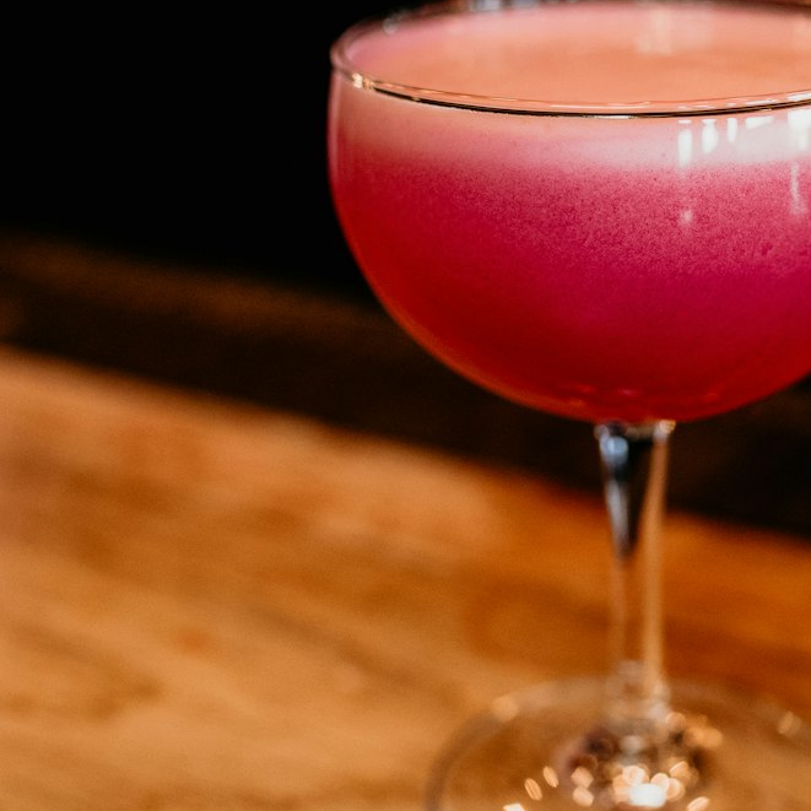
Of the two, the point at (226, 312) and the glass stem at pixel (637, 577), which one is farther back? -> point at (226, 312)
If you measured from the camera, would the point at (15, 528) or the coupe glass at pixel (638, 320) be closer? -> coupe glass at pixel (638, 320)
How far away does the point at (291, 720) sit from the point where this was shot, in millimetres? No need to be exact. Digits only. -> 447
Is the separation between the point at (200, 444) and the camera under 200mm? Return a boolean. -> false
